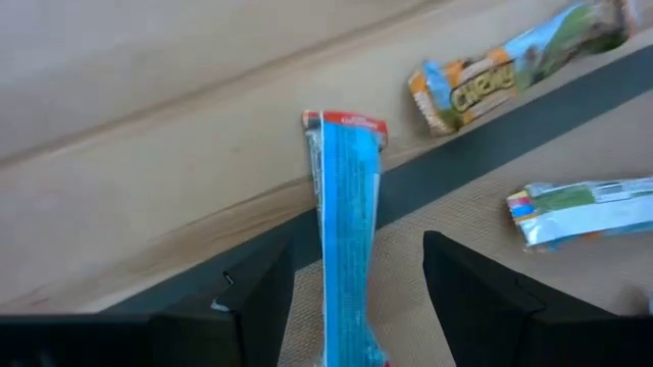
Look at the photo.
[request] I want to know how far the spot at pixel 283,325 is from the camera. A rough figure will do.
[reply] Roughly 3 inches
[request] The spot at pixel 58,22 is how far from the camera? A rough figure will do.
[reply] Roughly 6 inches
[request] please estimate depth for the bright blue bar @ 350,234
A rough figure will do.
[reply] Roughly 5 inches
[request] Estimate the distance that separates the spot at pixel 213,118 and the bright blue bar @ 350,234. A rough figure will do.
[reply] Roughly 3 inches
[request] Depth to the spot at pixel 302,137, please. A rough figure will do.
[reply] Roughly 6 inches
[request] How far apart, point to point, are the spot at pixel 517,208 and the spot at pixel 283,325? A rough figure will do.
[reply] Roughly 5 inches
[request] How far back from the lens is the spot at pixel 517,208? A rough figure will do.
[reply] Roughly 7 inches
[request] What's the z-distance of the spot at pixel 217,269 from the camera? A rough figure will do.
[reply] Roughly 6 inches
